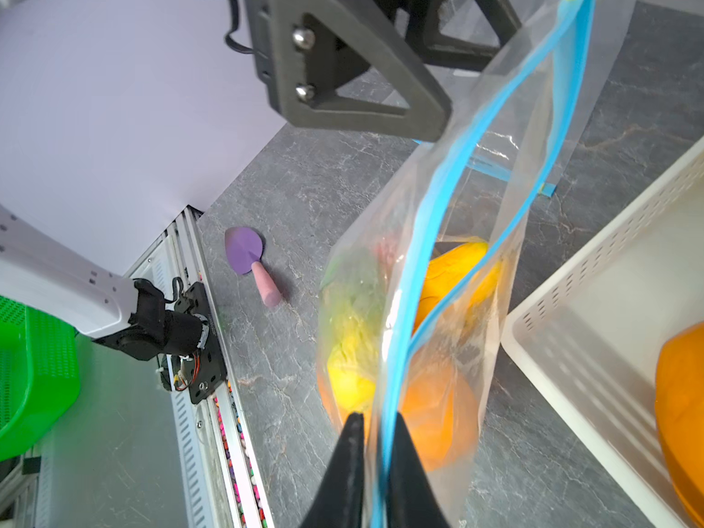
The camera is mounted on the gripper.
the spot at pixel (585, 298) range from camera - 271 mm
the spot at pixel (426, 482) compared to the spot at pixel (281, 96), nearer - the spot at pixel (426, 482)
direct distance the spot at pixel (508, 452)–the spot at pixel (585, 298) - 149 mm
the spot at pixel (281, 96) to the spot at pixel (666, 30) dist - 444 mm
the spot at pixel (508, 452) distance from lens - 270 mm
